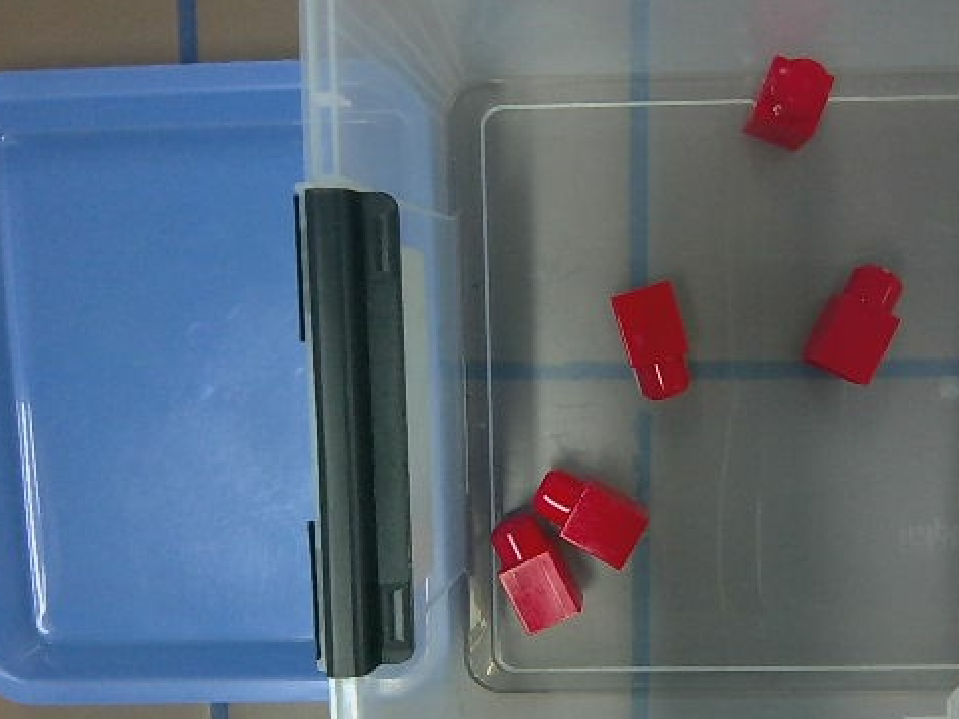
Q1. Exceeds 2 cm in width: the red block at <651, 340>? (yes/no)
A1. Yes.

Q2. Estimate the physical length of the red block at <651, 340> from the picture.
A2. Around 5.7 cm.

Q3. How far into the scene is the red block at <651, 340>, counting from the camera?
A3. Around 46.7 cm.

